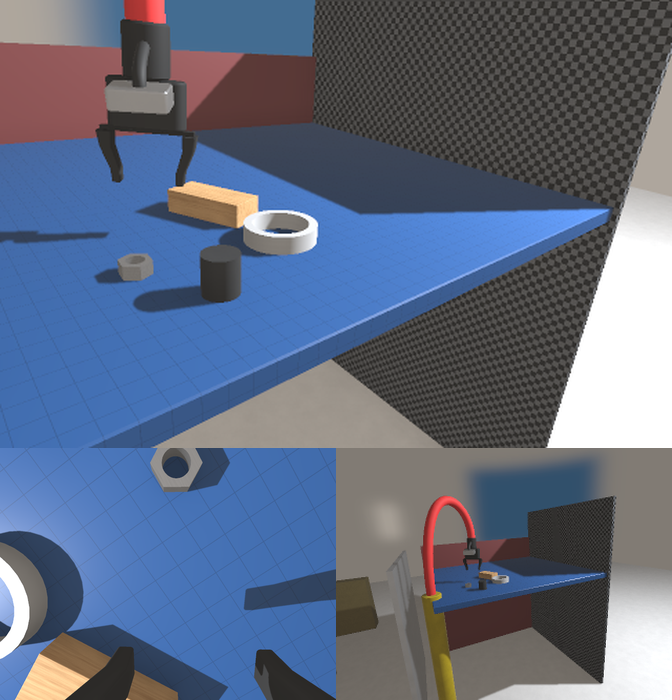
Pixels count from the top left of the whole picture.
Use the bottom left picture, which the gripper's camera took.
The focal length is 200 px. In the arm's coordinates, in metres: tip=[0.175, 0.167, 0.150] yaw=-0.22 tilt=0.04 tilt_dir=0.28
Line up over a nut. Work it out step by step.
Nut: at (171, 482)
Where the gripper would land: (183, 616)
Error right in the picture ≈ -0.012 m
Error up in the picture ≈ 0.108 m
Picture right, in the arm's axes = (cos(yaw), sin(yaw)) = (cos(-0.22), sin(-0.22)) = (0.976, -0.218)
Picture up, in the arm's axes = (-sin(yaw), cos(yaw)) = (0.218, 0.976)
Move = error right × picture right + error up × picture up = -0.012 × (0.976, -0.218) + 0.108 × (0.218, 0.976) = (0.012, 0.108) m
Goal = tip + move = (0.175, 0.167) + (0.012, 0.108) = (0.187, 0.275) m
Distance to move = √(0.012² + 0.108²) = 0.109 m
Lined up to begin with (within 0.02 m)? 0.109 ≥ 0.02, so no
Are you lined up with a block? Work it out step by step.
Block: at (75, 669)
Where the gripper would land: (183, 616)
Error right in the picture ≈ -0.084 m
Error up in the picture ≈ -0.030 m
Picture right, in the arm's axes = (cos(yaw), sin(yaw)) = (cos(-0.22), sin(-0.22)) = (0.976, -0.218)
Picture up, in the arm's axes = (-sin(yaw), cos(yaw)) = (0.218, 0.976)
Move = error right × picture right + error up × picture up = -0.084 × (0.976, -0.218) + (-0.030) × (0.218, 0.976) = (-0.089, -0.011) m
Goal = tip + move = (0.175, 0.167) + (-0.089, -0.011) = (0.086, 0.156) m
Distance to move = √((-0.089)² + (-0.011)²) = 0.090 m
Lined up (within 0.02 m)? 0.090 ≥ 0.02, so no
